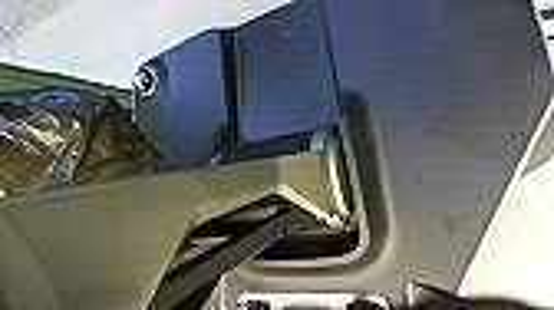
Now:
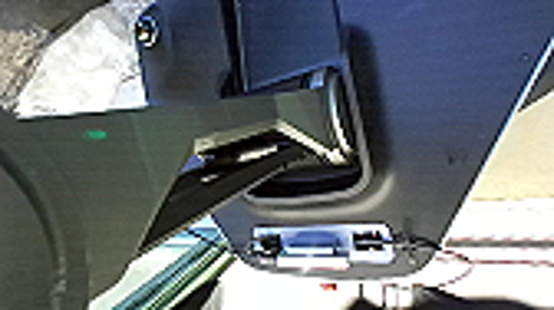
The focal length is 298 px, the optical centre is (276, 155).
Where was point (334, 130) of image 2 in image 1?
[334, 196]
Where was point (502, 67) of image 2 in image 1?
[496, 143]
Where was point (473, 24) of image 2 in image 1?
[465, 101]
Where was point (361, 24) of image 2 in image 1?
[359, 91]
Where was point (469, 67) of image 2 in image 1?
[464, 140]
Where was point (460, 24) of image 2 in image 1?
[453, 100]
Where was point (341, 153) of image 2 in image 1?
[340, 219]
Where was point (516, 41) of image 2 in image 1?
[507, 119]
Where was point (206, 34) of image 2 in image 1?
[206, 89]
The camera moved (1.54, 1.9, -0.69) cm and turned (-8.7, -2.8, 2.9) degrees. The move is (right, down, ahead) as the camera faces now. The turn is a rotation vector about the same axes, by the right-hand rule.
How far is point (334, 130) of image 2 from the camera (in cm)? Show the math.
Same point in image 1: (334, 196)
Lens distortion: small
Without the rotation = (334, 196) rotated by (8.7, 2.8, -2.9) degrees = (350, 147)
Shift in y = 147 − 130 = 17 px
Pixels from centre = 147 − 155 = -8 px
Depth = (focal length × move down − pixels from centre × move ahead) / shift = (298 × 1.9 − (-8) × (-0.69)) / 17 = (566.2 − 5.52) / 17 = 560.68 / 17 = 33.0 cm
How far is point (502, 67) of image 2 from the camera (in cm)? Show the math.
Same point in image 1: (496, 143)
Lens distortion: small
Without the rotation = (496, 143) rotated by (8.7, 2.8, -2.9) degrees = (522, 83)
Shift in x = 522 − 502 = 20 px
Pixels from centre = 522 − 276 = 246 px
Depth = (focal length × move right − pixels from centre × move ahead) / shift = (298 × 1.54 − 246 × (-0.69)) / 20 = (458.92 − (-169.74)) / 20 = 628.66 / 20 = 31.4 cm
